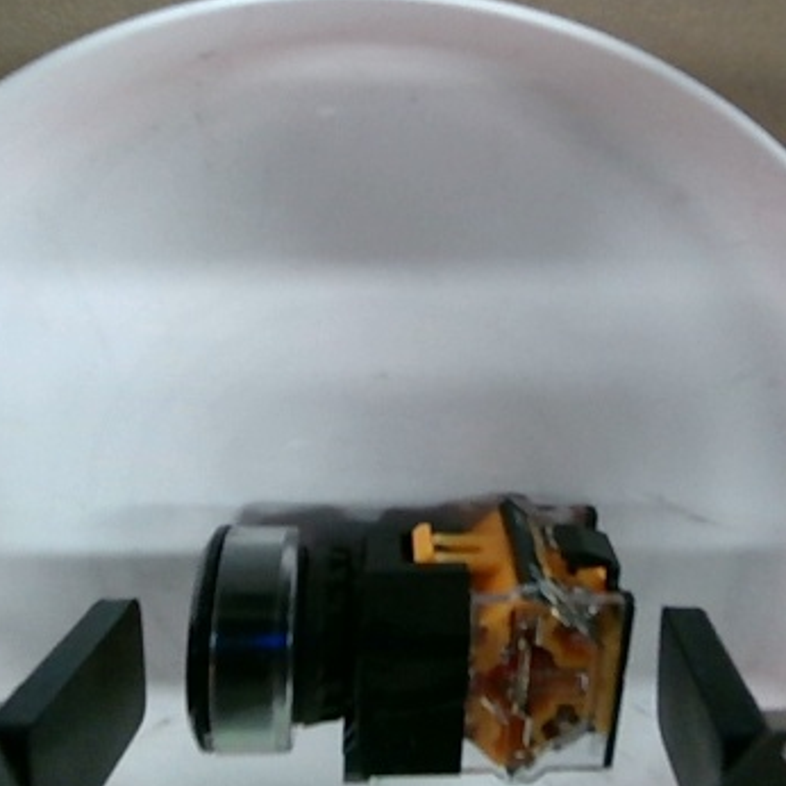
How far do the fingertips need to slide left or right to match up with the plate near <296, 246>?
The left/right gap between the gripper fingers and the plate near <296, 246> measures 16 millimeters to the left.
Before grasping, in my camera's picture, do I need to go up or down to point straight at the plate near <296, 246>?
As shown by the wrist cam, the gripper reaches the plate near <296, 246> in aim by moving up.
